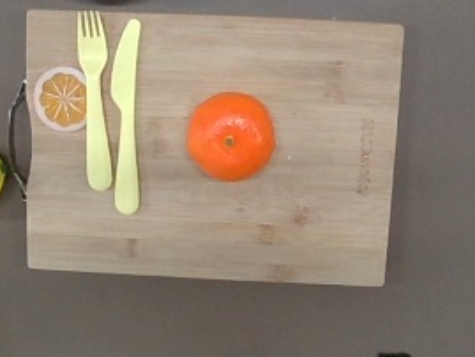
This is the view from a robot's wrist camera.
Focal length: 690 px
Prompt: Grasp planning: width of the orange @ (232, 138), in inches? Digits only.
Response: 2.8

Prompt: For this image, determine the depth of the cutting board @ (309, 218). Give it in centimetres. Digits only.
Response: 61.7

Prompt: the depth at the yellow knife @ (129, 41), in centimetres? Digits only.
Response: 59.7

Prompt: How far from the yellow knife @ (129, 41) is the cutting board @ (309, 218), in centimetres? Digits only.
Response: 22.5

